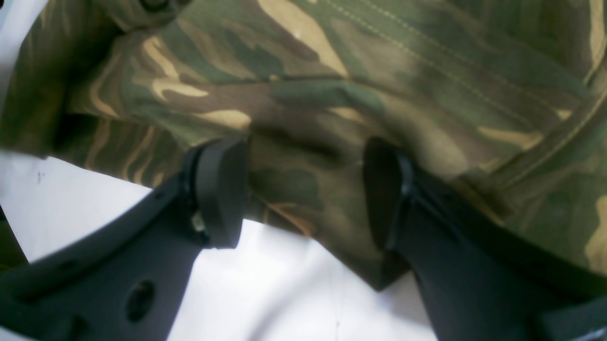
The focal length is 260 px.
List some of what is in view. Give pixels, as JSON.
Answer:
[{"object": "T-shirt", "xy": [331, 94]}]

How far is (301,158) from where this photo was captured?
0.358ft
